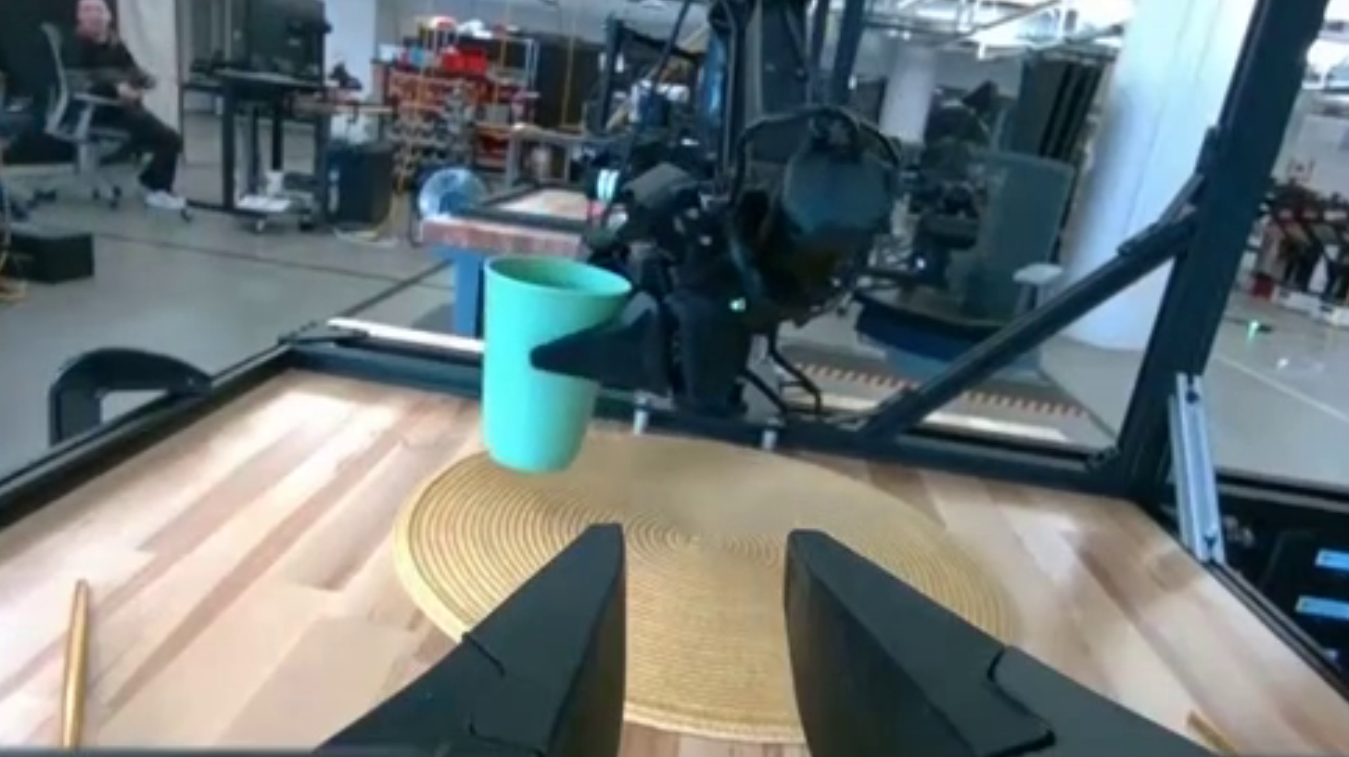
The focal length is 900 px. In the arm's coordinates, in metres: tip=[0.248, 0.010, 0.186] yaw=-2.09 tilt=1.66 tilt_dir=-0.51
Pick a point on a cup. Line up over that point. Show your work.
Cup: pixel (557, 299)
Where the gripper would land: below the picture
Error right in the picture ≈ -0.059 m
Error up in the picture ≈ 0.443 m
Picture right, in the arm's axes = (cos(yaw), sin(yaw)) = (cos(-2.09), sin(-2.09)) = (-0.496, -0.868)
Picture up, in the arm's axes = (-sin(yaw), cos(yaw)) = (0.868, -0.496)
Move = error right * picture right + error up * picture up = -0.059 * (-0.496, -0.868) + 0.443 * (0.868, -0.496) = (0.414, -0.169) m
New position = tip + move = (0.248, 0.010) + (0.414, -0.169) = (0.662, -0.159) m
Length of the move = sqrt(0.414^2 + (-0.169)^2) = 0.447 m
Lined up before moving (within 0.02 m)? 0.447 >= 0.02, so no
